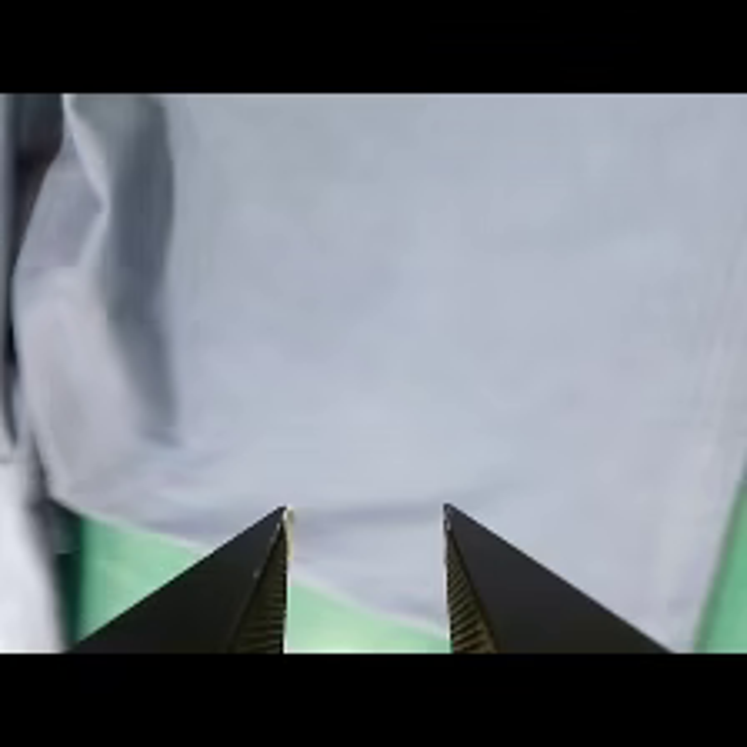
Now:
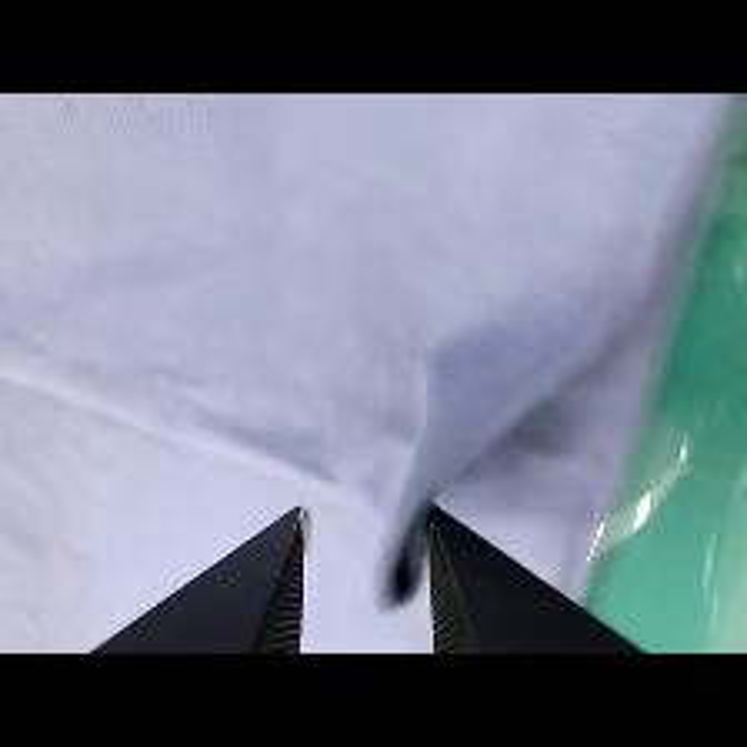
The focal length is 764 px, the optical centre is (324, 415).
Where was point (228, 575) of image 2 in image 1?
on the gripper
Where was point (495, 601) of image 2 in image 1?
on the gripper
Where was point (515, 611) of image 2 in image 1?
on the gripper
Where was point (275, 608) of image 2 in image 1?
on the gripper
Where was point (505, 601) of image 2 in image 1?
on the gripper
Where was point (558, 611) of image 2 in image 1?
on the gripper
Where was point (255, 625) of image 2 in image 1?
on the gripper
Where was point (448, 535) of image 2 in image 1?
on the gripper
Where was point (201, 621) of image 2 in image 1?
on the gripper
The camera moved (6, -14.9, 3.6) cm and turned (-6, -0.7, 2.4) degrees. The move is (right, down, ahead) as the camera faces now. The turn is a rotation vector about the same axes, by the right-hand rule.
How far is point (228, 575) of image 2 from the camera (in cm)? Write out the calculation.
In image 1: it moves with the camera, so can't triangulate
Depth ≈ 12.9 cm
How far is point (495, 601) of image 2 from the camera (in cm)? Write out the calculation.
In image 1: it moves with the camera, so can't triangulate
Depth ≈ 12.3 cm
